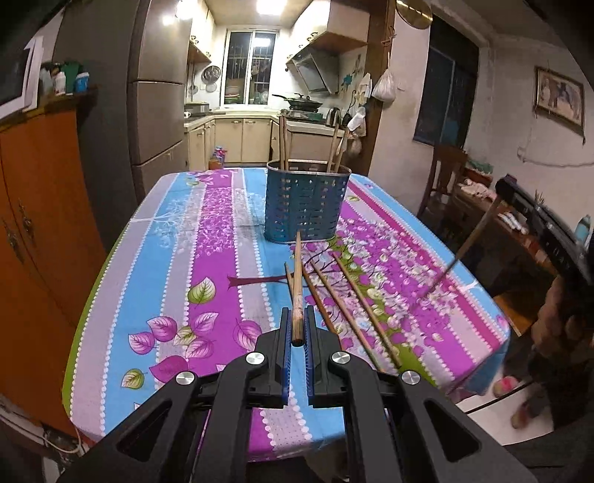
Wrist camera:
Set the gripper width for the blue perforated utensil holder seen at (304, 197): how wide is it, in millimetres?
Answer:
I'd estimate 138 millimetres.
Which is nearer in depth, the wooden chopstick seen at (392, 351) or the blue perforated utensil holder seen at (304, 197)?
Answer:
The wooden chopstick is the nearer one.
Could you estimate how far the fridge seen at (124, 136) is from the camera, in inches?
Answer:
The fridge seen at (124, 136) sits about 24.2 inches away.
